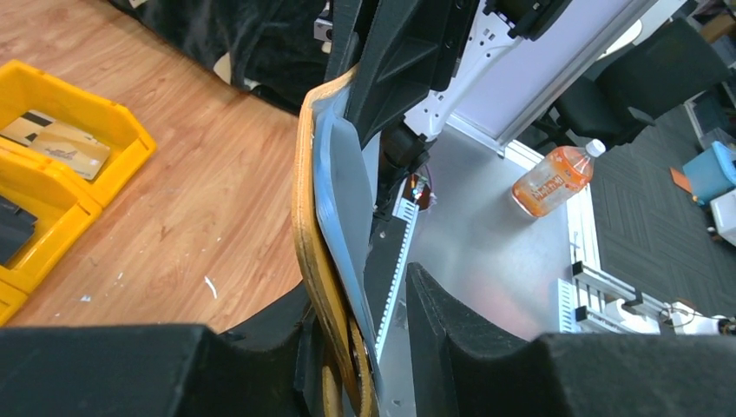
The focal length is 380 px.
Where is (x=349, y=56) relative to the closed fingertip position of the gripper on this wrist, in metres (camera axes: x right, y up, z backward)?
(-0.009, 0.077, 0.009)

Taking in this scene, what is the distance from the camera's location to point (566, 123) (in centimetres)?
220.7

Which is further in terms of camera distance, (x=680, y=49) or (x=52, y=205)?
(x=680, y=49)

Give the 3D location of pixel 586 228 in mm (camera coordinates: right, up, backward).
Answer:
(512, -40, -901)

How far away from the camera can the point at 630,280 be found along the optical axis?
2.214 meters

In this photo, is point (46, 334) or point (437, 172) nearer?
point (46, 334)

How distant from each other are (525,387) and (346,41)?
5.28 inches

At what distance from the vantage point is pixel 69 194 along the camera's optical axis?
0.431 meters

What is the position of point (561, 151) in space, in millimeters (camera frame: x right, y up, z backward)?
(373, 122, -746)

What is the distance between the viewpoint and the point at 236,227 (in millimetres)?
554

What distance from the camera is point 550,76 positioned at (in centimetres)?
78.6

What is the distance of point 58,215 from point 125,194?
77mm

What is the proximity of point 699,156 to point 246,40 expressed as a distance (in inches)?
160.98

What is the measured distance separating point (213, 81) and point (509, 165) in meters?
0.680

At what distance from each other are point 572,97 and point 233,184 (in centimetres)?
218.4

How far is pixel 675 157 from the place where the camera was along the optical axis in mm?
3445

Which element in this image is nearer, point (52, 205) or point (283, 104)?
point (52, 205)

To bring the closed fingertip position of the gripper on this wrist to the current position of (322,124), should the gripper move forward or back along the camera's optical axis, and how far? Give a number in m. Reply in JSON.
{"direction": "back", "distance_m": 0.049}

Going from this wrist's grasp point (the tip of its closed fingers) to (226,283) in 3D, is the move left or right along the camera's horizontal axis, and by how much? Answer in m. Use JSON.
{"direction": "left", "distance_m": 0.201}

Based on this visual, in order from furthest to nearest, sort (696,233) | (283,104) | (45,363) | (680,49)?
1. (696,233)
2. (680,49)
3. (283,104)
4. (45,363)

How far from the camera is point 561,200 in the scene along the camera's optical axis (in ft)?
2.552

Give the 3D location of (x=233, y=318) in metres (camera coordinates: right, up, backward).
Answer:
(-0.185, -0.138, -0.488)

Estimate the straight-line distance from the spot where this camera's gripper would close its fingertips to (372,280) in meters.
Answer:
0.458

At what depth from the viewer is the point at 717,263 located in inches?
107.74

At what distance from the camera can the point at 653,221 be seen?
2683 millimetres

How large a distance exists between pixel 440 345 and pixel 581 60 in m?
0.850

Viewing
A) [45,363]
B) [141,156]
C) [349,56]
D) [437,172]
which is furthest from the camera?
[437,172]
